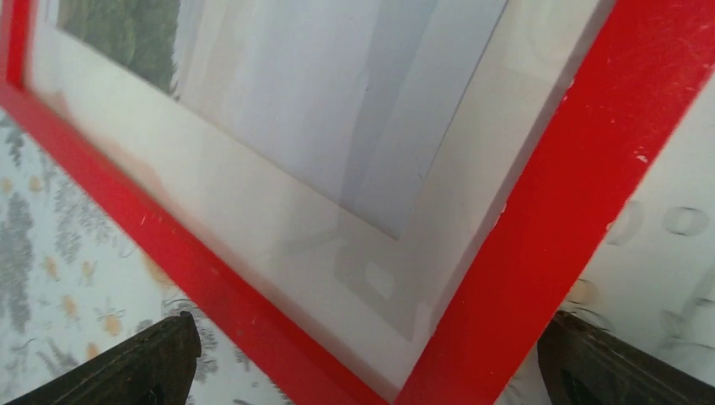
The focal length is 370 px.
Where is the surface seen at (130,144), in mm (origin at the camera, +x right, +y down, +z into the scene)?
(-124, -31, 196)

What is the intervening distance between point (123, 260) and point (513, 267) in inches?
8.38

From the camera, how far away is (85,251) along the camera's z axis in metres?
0.236

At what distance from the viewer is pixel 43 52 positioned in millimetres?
240

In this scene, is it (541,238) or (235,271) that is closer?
(541,238)

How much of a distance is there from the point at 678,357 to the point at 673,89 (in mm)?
60

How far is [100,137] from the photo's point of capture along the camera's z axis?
0.693 feet

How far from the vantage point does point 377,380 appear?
125 millimetres

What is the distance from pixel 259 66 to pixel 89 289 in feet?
0.656

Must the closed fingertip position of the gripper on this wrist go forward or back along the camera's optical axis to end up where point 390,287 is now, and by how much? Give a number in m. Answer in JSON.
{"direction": "forward", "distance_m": 0.025}

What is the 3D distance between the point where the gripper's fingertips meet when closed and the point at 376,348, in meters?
0.034

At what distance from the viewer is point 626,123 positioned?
7.9 cm

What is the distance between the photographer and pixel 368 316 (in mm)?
126

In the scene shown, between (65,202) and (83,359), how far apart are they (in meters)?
0.108

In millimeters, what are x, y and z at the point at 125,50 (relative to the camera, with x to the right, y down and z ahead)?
(-123, -79, 189)

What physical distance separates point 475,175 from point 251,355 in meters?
0.115

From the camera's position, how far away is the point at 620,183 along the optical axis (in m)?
0.081

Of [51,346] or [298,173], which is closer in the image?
[298,173]

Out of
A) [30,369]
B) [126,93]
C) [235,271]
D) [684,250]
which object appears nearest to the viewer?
[684,250]

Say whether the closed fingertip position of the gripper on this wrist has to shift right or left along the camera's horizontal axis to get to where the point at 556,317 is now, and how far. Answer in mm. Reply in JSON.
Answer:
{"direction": "right", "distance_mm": 45}

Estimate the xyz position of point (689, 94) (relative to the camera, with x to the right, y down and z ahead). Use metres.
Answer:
(0.068, -0.022, 0.074)

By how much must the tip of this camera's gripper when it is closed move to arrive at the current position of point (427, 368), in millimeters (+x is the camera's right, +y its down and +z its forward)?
(19, 17, 16)

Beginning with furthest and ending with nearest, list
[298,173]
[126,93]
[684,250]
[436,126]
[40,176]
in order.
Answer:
[40,176] > [126,93] > [298,173] > [436,126] > [684,250]

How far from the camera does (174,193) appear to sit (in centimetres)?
17.8

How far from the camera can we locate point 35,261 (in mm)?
282
